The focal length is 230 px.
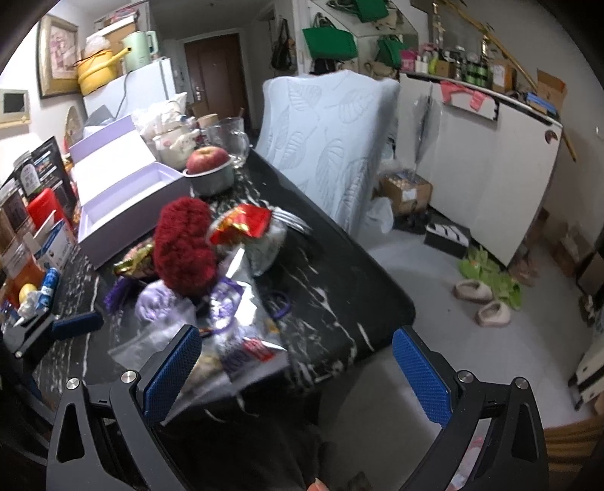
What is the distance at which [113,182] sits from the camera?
40.3 cm

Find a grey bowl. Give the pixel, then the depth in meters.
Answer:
[213,182], 0.359 meters

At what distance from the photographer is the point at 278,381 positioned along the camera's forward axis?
166 mm

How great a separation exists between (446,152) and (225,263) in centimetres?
152.5

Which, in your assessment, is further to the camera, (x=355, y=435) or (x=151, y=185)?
(x=355, y=435)

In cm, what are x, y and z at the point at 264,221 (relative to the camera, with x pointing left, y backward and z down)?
(2.8, -20.2, -3.2)

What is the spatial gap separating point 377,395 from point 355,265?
0.739 m

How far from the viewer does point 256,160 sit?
1.654 feet

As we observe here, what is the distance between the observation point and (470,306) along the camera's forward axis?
945 millimetres

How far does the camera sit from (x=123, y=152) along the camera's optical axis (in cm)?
45.1

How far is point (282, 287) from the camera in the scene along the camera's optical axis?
0.234 metres

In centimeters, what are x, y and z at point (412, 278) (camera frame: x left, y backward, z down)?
(-60.8, -112.3, 11.1)

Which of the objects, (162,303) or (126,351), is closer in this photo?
(126,351)

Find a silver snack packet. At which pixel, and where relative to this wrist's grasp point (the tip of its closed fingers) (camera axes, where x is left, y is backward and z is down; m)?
[242,325], offset (0.041, -0.032, 0.013)

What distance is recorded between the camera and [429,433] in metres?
0.575

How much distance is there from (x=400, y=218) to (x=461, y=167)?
0.552 m

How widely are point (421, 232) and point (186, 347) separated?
1.551m

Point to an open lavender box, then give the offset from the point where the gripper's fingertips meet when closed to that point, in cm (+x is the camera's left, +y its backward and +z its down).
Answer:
[124, 199], offset (41.9, -30.8, -17.7)

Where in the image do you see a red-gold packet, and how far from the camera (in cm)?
(242, 222), 20.0 cm

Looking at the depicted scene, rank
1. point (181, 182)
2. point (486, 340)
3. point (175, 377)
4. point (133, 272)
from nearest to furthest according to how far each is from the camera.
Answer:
point (175, 377) → point (133, 272) → point (181, 182) → point (486, 340)

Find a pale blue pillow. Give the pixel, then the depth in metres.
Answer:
[328,142], 0.448 metres

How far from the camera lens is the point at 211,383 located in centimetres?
16.2

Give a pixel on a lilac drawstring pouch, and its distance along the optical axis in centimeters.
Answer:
[158, 302], 18.9 centimeters
